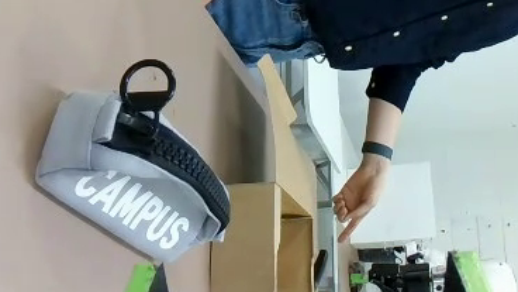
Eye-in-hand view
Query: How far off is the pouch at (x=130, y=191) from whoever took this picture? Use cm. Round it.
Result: Estimated at 40 centimetres.
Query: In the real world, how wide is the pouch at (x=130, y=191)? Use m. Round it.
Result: Just about 0.11 metres.
